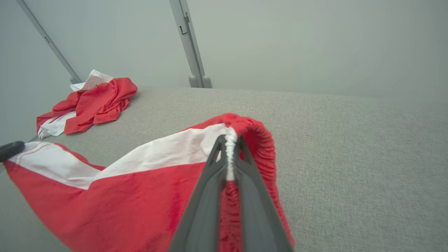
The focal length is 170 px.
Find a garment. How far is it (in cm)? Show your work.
Position in the image: (98, 103)
Opposite edges: (36, 125), (136, 93)
Size in the image = √((136 - 36)² + (125 - 93)²) = 105 px
True size ≈ 26.6 cm
Depth = focal length · true size / size in the image = 170 · 26.6 / 105 = 43.1 cm
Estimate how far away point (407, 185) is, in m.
0.203
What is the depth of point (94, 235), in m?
0.146
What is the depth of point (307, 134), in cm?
28.3
